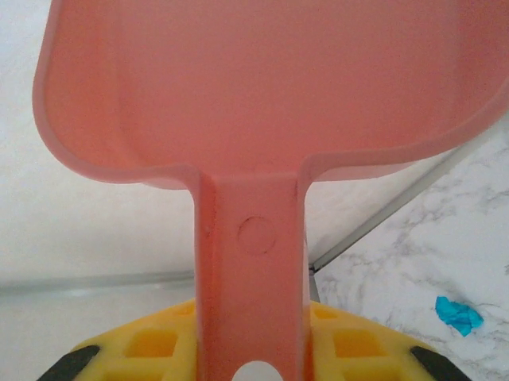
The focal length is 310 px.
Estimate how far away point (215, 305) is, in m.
0.075
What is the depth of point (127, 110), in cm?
11.7
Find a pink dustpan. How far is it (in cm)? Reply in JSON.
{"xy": [262, 87], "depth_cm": 10.9}
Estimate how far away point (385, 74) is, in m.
0.102
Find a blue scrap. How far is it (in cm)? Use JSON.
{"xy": [458, 315], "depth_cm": 46.8}
